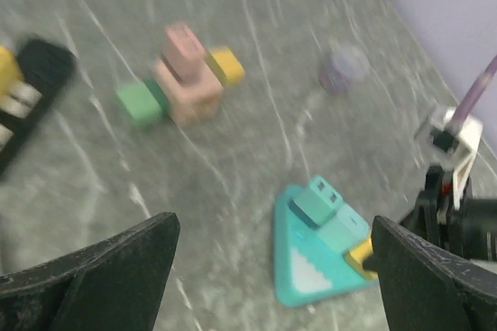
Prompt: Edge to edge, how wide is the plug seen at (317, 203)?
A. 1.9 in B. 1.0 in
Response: A

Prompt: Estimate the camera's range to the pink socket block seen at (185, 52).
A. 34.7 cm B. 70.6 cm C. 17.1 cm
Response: A

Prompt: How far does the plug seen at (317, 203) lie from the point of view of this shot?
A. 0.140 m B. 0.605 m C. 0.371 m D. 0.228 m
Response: C

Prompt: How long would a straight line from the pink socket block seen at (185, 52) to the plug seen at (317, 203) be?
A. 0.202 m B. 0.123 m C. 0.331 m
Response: A

